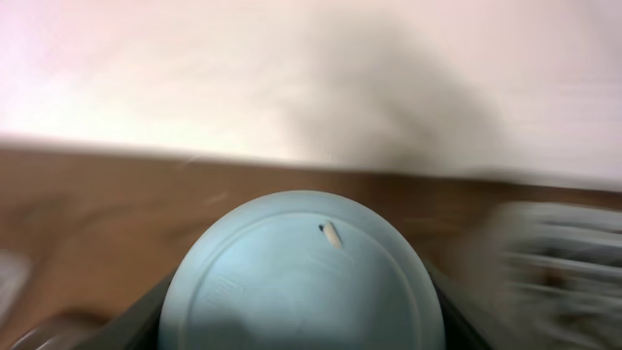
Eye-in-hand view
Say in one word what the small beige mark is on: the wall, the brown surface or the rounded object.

Object

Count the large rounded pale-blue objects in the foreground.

There is one large rounded pale-blue object in the foreground.

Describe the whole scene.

A smooth, rounded pale-blue object, possibly a cup, fills the lower middle of the view and has a small beige mark on it. Behind it are a blurry brown surface and a whitish background with a soft shadow. A blurry pale object with slots or bars is on the right, and other indistinct items are at the lower left.

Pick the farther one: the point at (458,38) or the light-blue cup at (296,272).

The point at (458,38) is deeper.

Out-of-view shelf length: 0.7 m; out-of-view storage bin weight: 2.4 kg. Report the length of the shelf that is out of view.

The out-of-view shelf is 0.7 m long.

